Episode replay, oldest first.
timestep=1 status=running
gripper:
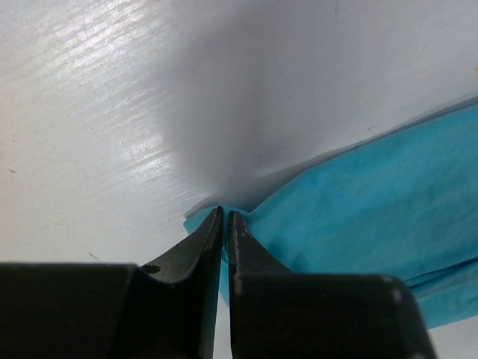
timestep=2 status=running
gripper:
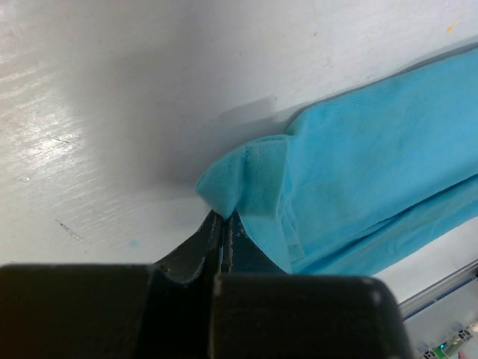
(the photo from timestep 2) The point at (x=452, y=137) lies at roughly 0.21 meters from the camera.
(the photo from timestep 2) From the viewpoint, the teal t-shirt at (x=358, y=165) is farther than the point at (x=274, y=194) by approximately 0.03 meters.
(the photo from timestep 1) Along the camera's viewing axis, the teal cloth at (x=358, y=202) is 0.17 meters out.
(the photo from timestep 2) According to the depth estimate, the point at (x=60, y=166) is 0.12 meters from the camera.
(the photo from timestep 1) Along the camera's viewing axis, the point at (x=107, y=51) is 0.11 meters out.
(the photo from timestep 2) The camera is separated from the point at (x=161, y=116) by 0.12 meters.
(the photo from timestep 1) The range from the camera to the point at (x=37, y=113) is 0.12 meters.
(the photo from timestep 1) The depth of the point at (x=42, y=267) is 0.03 meters.
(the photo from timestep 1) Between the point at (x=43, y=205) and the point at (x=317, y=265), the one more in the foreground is the point at (x=43, y=205).
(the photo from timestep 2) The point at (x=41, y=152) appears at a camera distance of 0.11 meters.
